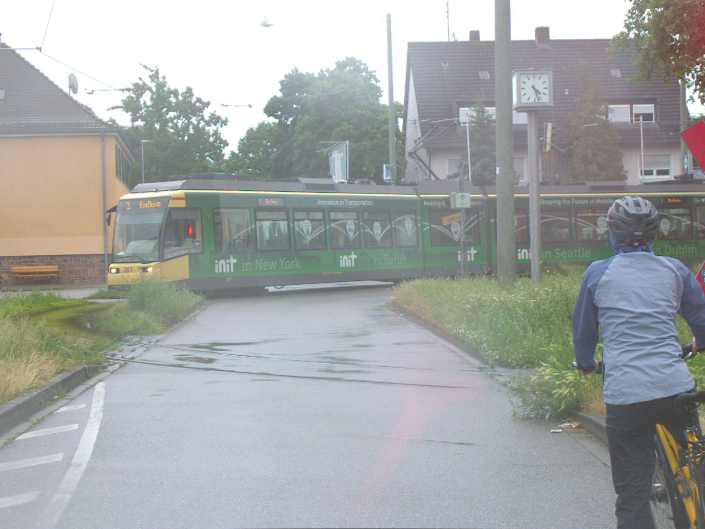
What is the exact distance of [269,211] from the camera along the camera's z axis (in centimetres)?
4326

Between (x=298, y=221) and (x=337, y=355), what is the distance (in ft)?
81.8

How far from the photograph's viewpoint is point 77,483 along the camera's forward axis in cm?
897

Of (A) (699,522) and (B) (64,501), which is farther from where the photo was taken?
(B) (64,501)

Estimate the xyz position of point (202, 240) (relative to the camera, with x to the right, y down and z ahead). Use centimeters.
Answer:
(-411, -67, 4148)

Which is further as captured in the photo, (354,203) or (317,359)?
(354,203)

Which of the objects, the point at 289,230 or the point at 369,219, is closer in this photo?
the point at 289,230

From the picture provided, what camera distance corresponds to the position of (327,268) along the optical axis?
4535 cm

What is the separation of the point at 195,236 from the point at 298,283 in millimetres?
4012

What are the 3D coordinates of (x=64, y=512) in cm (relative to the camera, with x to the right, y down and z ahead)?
(-162, 139, 850)

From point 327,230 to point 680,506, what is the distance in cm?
3893

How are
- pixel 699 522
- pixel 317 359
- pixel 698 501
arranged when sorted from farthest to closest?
1. pixel 317 359
2. pixel 698 501
3. pixel 699 522

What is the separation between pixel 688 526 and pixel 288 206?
3792cm

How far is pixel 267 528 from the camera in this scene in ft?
26.0

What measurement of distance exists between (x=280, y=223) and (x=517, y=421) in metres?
31.7

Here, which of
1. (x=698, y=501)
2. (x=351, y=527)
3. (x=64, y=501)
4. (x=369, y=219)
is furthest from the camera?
(x=369, y=219)

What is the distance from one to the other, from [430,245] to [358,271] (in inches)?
157

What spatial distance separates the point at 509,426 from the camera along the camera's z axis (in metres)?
11.8

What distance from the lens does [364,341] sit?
869 inches

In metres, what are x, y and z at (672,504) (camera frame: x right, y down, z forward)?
(1.39, 1.04, 6.59)

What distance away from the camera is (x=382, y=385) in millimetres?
15127

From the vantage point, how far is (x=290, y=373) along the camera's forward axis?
55.0ft

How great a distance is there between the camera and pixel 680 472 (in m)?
6.08
